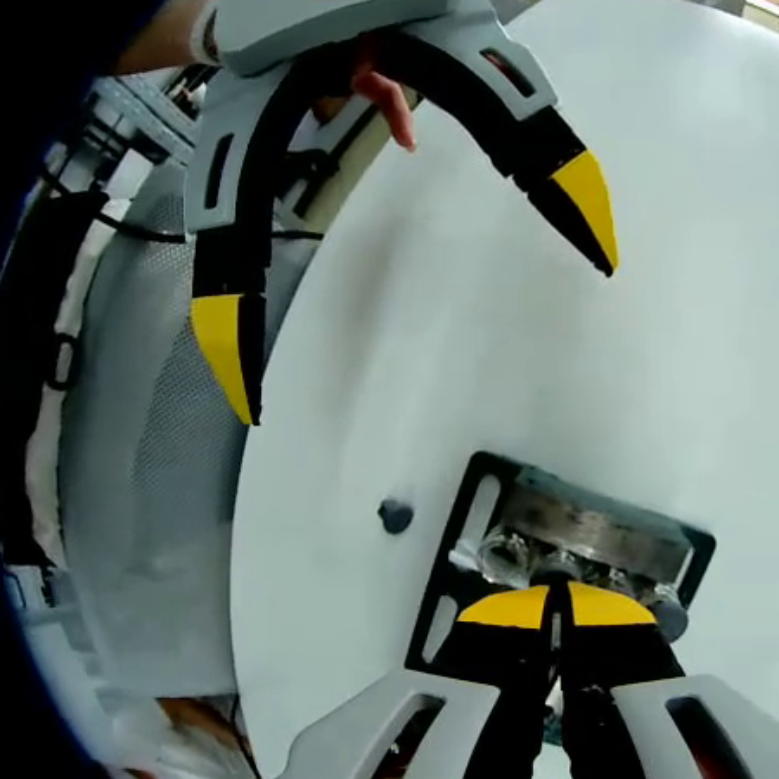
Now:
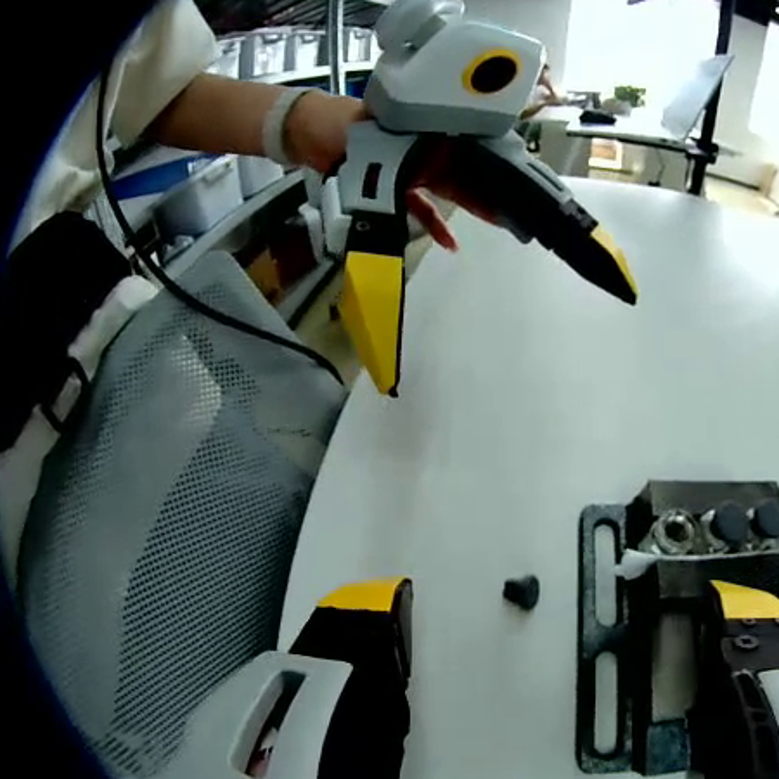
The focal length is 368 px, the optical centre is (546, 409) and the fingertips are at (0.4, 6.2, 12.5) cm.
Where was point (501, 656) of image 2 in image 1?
[361, 566]
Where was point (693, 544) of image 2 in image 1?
[522, 577]
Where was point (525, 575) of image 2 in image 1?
[400, 503]
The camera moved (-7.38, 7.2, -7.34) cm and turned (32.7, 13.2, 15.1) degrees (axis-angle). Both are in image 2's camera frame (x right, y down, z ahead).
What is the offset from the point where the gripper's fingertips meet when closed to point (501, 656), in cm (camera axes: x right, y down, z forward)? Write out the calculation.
Match in image 1: (361, 566)
Lens distortion: noticeable, but triangulation still works here
Corrected for the turn = (361, 566) rotated by (-32.7, -13.2, -15.1) degrees = (160, 1204)
Parallax in y = 1204 - 656 = 548 px
Pixels from centre = 1204 - 409 = 795 px
Depth = (focal length · move down - pixels from centre · move ahead) / parallax = (368 · 7.2 - 795 · (-7.34)) / 548 = (2649.6 - (-5835.3)) / 548 = 8484.9 / 548 = 15.5 cm
Right of the camera ≈ -2.3 cm
Down from the camera ≈ 12.6 cm
From the fingertips = (right, down, depth) - fingertips = (-2.3, 12.6, 15.5) - (0.4, 6.2, 12.5) = (-2.7, 6.4, 3.0) cm
Between the fingers? no
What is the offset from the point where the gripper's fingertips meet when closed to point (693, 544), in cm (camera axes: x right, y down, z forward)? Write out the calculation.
Match in image 1: (522, 577)
Lens distortion: noticeable, but triangulation still works here
Corrected for the turn = (522, 577) rotated by (-32.7, -13.2, -15.1) degrees = (506, 1015)
Parallax in y = 1015 - 544 = 471 px
Pixels from centre = 1015 - 409 = 606 px
Depth = (focal length · move down - pixels from centre · move ahead) / parallax = (368 · 7.2 - 606 · (-7.34)) / 471 = (2649.6 - (-4448.04)) / 471 = 7097.64 / 471 = 15.1 cm
Right of the camera ≈ 6.7 cm
Down from the camera ≈ 6.2 cm
From the fingertips = (right, down, depth) - fingertips = (6.7, 6.2, 15.1) - (0.4, 6.2, 12.5) = (6.3, 0.0, 2.6) cm
Between the fingers? no
